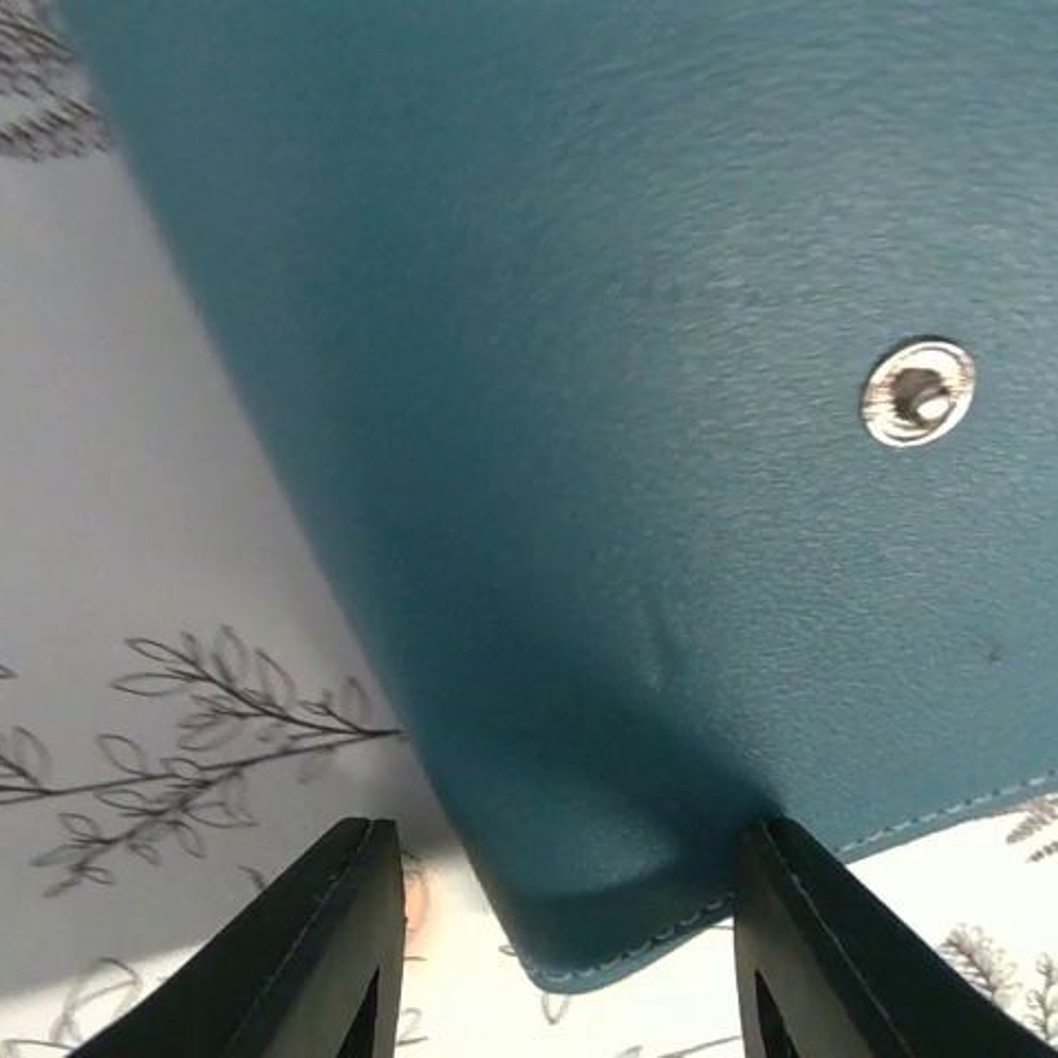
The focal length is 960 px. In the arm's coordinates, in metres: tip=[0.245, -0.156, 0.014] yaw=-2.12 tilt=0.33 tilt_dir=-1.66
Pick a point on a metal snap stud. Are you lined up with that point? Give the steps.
Metal snap stud: at (918, 393)
Going straight down, the gripper lands at: (573, 871)
Offset right in the picture ≈ 0.027 m
Offset up in the picture ≈ 0.048 m
Picture right, in the arm's axes = (cos(yaw), sin(yaw)) = (cos(-2.12), sin(-2.12)) = (-0.522, -0.853)
Picture up, in the arm's axes = (-sin(yaw), cos(yaw)) = (0.853, -0.522)
Move = offset right × picture right + offset up × picture up = 0.027 × (-0.522, -0.853) + 0.048 × (0.853, -0.522) = (0.027, -0.048) m
Target = tip + move = (0.245, -0.156) + (0.027, -0.048) = (0.272, -0.204) m
Length of the move = √(0.027² + (-0.048)²) = 0.055 m
Lined up (within 0.02 m)? 0.055 ≥ 0.02, so no
